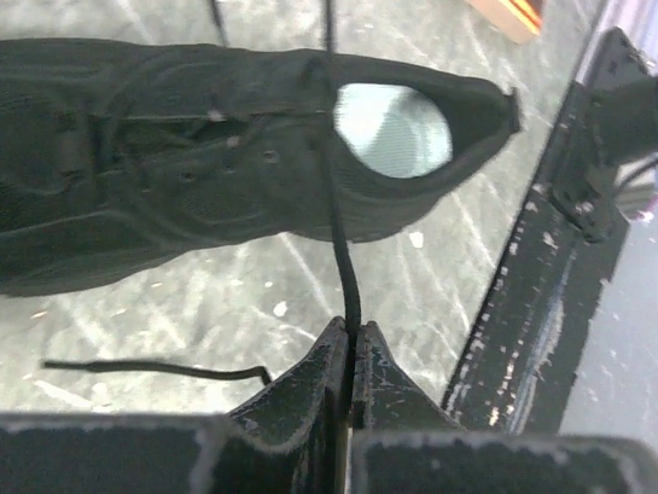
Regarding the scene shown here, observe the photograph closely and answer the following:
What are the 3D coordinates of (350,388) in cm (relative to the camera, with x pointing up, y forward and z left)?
(-2.6, 9.6, -0.4)

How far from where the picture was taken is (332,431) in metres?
0.072

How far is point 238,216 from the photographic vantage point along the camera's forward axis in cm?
20.7

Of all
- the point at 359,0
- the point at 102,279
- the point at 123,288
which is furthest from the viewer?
the point at 359,0

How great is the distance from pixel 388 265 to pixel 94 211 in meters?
0.187

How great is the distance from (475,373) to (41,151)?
29.3cm

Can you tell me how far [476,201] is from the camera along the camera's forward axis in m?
0.374

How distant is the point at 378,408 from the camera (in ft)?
0.270

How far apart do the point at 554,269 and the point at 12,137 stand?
369 millimetres

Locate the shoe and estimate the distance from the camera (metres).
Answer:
(109,179), 0.189 metres

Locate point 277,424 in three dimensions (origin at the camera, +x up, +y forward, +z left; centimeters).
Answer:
(-2.6, 7.6, 0.7)

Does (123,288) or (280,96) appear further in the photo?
(123,288)

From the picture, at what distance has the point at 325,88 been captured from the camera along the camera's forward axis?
0.641 feet

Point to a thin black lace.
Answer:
(342, 240)

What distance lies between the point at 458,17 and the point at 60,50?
279 mm

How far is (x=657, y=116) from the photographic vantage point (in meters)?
0.385

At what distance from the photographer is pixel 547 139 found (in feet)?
1.393

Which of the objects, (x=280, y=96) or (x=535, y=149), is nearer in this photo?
(x=280, y=96)

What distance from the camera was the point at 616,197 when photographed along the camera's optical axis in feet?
1.469
